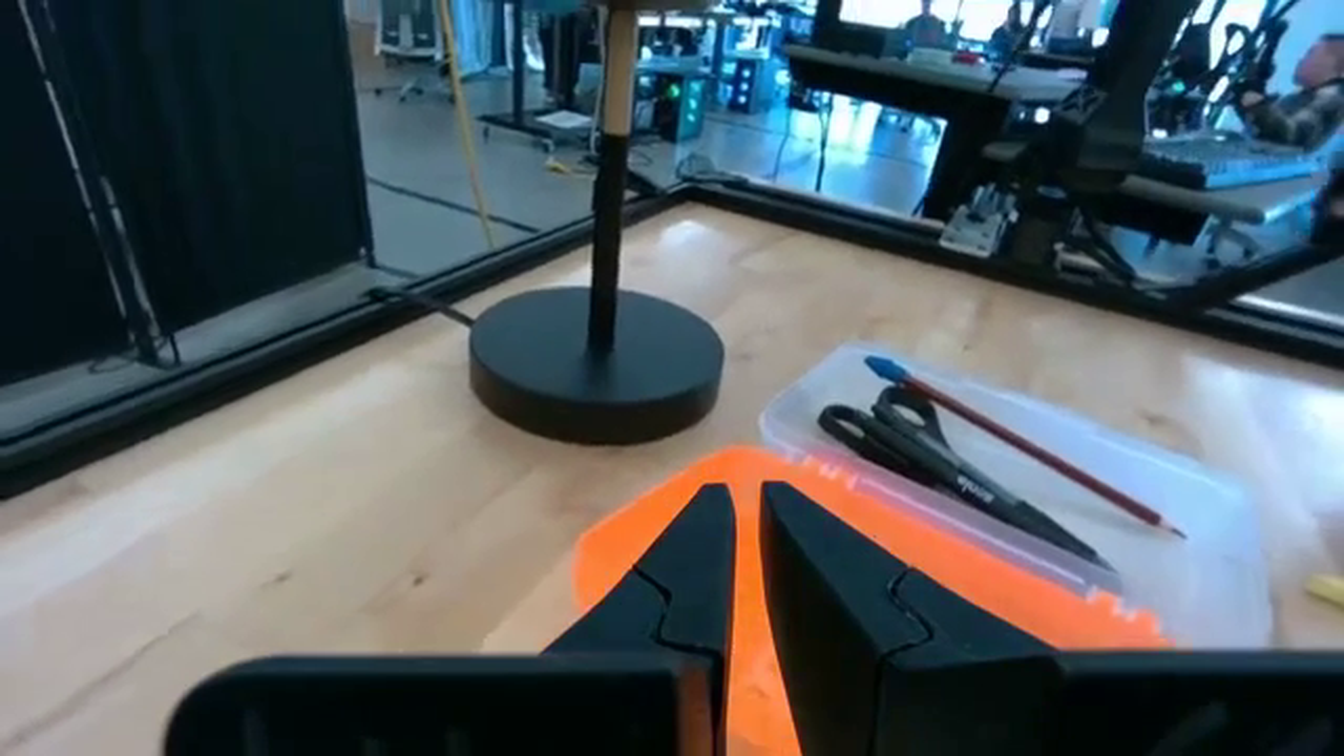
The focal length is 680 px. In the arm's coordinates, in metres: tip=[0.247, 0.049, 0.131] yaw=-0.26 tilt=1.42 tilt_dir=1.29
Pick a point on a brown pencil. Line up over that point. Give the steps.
Brown pencil: pixel (1042, 454)
Going straight down, the gripper lands: below the image
Offset right in the image: about 0.203 m
Offset up in the image: about 0.213 m
Image right, in the arm's axes = (cos(yaw), sin(yaw)) = (cos(-0.26), sin(-0.26)) = (0.966, -0.257)
Image up, in the arm's axes = (-sin(yaw), cos(yaw)) = (0.257, 0.966)
Move = offset right * image right + offset up * image up = 0.203 * (0.966, -0.257) + 0.213 * (0.257, 0.966) = (0.251, 0.154) m
New position = tip + move = (0.247, 0.049) + (0.251, 0.154) = (0.498, 0.203) m
Distance to move = sqrt(0.251^2 + 0.154^2) = 0.294 m
Lined up to begin with (within 0.02 m)? 0.294 >= 0.02, so no
